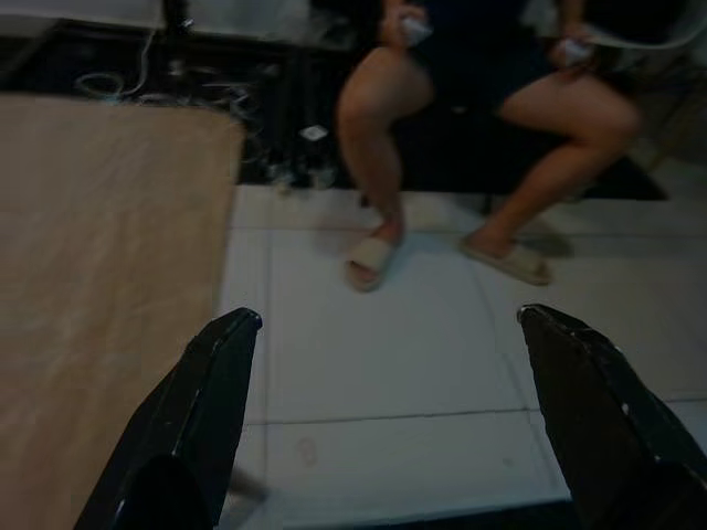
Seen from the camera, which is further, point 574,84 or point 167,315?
point 574,84

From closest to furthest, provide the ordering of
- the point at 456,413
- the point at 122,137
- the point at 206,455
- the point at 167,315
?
1. the point at 206,455
2. the point at 167,315
3. the point at 122,137
4. the point at 456,413

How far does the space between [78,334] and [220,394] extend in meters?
0.136

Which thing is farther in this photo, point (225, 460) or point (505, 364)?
point (505, 364)

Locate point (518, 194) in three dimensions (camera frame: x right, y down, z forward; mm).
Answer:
(372, -157, 1045)

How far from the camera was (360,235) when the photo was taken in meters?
1.176

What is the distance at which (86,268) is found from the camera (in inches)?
8.08

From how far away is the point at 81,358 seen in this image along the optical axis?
177 mm

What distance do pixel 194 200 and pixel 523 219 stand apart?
94.8 cm

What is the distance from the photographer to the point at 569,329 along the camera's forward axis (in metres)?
0.090

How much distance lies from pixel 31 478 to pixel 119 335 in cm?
5.7

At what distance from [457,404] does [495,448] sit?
104 mm

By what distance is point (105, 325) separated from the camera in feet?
0.617

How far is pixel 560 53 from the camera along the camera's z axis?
0.903 meters

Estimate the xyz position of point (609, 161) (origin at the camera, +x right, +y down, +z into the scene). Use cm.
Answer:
(53.2, -21.3, 95.3)

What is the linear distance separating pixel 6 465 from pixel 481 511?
80.0 centimetres

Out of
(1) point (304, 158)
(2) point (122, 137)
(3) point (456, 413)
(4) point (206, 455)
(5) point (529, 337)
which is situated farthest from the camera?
(1) point (304, 158)

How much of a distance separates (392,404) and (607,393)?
2.779ft

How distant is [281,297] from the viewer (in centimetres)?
100.8

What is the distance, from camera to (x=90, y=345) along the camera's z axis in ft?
0.594

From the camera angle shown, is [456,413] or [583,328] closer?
[583,328]

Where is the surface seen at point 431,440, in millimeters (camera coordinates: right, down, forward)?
(138, 335, 846)

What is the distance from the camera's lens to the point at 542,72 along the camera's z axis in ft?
3.044
